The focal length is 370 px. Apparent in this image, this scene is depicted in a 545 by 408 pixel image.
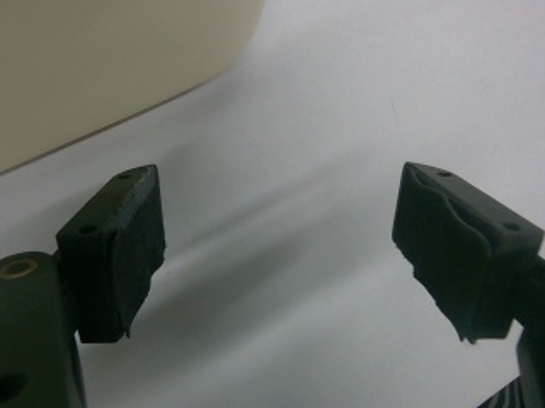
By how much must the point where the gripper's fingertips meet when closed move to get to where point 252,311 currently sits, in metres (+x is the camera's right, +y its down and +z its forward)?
(-0.011, 0.037, 0.020)

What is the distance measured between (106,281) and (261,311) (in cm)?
7.1

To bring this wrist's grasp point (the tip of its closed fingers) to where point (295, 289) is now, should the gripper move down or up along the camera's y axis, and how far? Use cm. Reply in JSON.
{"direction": "down", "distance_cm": 2.9}

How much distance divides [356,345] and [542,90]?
0.14 m

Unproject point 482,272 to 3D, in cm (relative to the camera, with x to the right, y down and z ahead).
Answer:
(4.2, 1.4, 7.6)

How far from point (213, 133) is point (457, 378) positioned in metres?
0.13

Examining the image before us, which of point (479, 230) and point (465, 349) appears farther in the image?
point (465, 349)

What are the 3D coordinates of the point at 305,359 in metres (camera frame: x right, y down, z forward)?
(0.012, 0.056, 0.132)

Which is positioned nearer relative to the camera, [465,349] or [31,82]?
[31,82]

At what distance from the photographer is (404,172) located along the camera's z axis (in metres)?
0.10

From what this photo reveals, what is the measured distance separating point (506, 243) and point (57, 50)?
0.474ft

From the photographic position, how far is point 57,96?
122 millimetres

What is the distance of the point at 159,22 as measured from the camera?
134 mm

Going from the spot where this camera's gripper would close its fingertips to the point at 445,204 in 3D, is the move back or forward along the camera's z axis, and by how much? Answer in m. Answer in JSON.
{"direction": "back", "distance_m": 0.026}

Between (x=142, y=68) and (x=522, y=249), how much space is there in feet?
0.41

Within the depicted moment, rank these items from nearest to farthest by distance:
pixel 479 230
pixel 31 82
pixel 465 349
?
1. pixel 479 230
2. pixel 31 82
3. pixel 465 349

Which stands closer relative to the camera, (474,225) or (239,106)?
(474,225)

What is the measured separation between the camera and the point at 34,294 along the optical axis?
0.06 m

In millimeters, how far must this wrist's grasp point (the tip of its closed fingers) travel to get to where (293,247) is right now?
30

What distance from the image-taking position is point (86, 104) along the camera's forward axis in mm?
123

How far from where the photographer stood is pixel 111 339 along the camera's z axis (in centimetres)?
7.5

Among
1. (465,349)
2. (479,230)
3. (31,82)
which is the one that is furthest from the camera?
(465,349)

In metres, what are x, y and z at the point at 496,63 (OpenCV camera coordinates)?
(0.099, -0.062, 0.168)

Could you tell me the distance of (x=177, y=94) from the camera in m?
0.14

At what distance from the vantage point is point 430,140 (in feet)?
0.51

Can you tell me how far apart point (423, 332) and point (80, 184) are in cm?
13.6

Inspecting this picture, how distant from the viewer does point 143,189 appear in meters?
0.09
